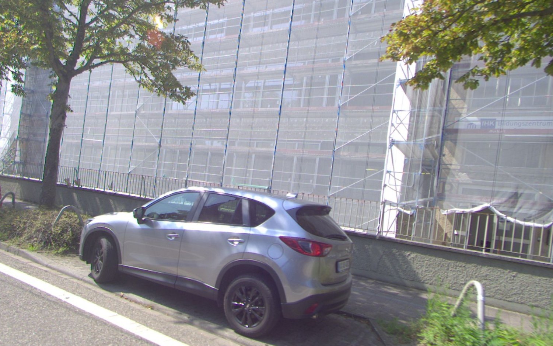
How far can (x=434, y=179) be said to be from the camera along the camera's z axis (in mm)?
12008

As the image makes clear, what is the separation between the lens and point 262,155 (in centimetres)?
1869

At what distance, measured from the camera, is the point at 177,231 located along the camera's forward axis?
4.73 meters

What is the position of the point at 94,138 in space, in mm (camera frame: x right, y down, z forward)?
(-13100, -2371, 25571)

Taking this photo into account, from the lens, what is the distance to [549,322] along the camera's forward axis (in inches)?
255

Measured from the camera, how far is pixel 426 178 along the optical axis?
12.1 meters

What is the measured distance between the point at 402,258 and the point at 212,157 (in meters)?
14.0

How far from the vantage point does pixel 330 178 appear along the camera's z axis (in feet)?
55.1

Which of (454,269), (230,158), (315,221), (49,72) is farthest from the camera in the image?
(230,158)

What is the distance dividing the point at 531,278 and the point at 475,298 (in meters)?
1.01

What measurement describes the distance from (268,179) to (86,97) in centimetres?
1623

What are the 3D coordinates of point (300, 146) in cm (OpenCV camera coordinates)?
(110, -121, 1774)

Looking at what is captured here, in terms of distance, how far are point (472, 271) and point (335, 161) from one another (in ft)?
32.2

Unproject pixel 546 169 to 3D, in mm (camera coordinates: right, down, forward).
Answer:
(7554, -67, 10780)

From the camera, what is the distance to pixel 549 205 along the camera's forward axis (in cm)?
1064

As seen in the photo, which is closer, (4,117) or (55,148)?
(55,148)

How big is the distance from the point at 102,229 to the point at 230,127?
55.5 ft

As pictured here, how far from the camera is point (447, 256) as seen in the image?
7579 mm

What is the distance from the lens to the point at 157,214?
197 inches

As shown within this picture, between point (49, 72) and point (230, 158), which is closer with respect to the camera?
point (49, 72)

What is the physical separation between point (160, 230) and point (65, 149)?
2680cm

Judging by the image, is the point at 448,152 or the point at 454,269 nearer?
the point at 454,269

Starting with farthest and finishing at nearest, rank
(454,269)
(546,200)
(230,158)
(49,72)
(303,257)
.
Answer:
1. (230,158)
2. (546,200)
3. (49,72)
4. (454,269)
5. (303,257)
